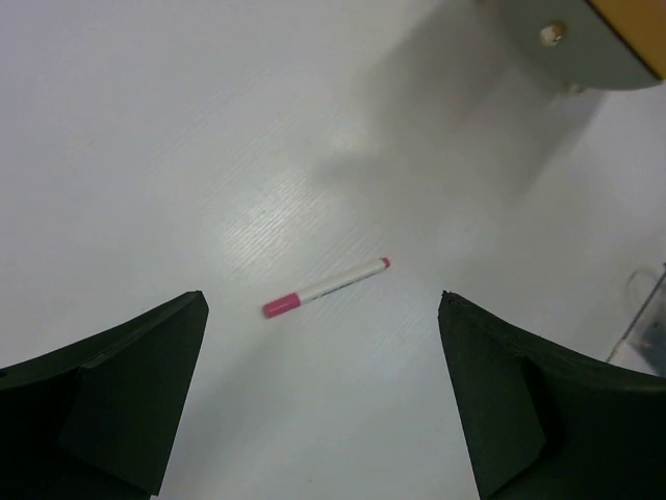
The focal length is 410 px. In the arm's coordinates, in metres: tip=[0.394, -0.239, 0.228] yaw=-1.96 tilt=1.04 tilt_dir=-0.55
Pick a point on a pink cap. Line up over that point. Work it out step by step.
Pink cap: at (287, 302)
Where the gripper would land: (263, 307)
Error right in the image ~ 0.021 m
Error up in the image ~ 0.004 m
Image right, in the arm's axes = (cos(yaw), sin(yaw)) = (cos(-1.96), sin(-1.96)) = (-0.379, -0.925)
Image up, in the arm's axes = (-sin(yaw), cos(yaw)) = (0.925, -0.379)
Move = error right * image right + error up * image up = 0.021 * (-0.379, -0.925) + 0.004 * (0.925, -0.379) = (-0.004, -0.021) m
Target = tip + move = (0.394, -0.239) + (-0.004, -0.021) = (0.390, -0.260) m
Length of the move = sqrt((-0.004)**2 + (-0.021)**2) = 0.021 m
Lined up to begin with (within 0.02 m)? 0.021 >= 0.02, so no
